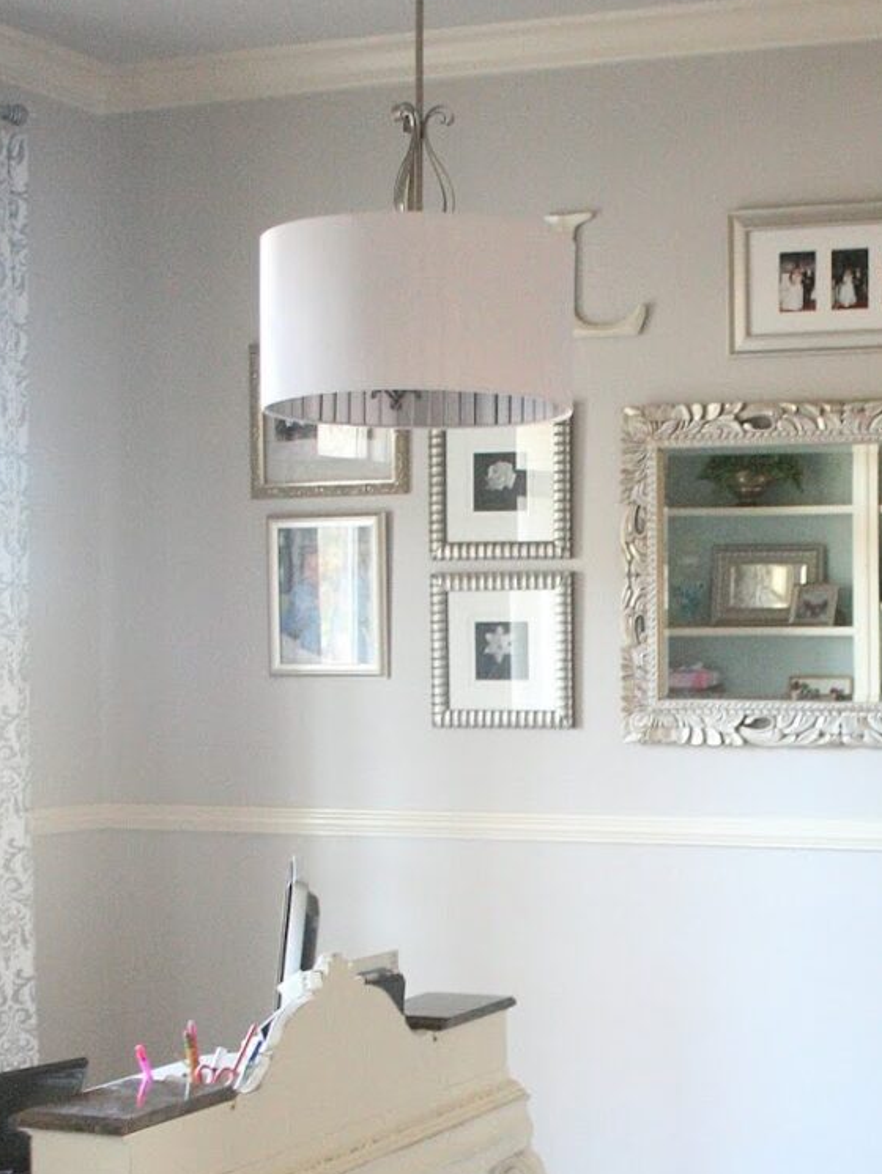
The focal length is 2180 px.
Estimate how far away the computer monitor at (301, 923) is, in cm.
351.0
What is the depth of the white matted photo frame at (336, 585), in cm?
536.7
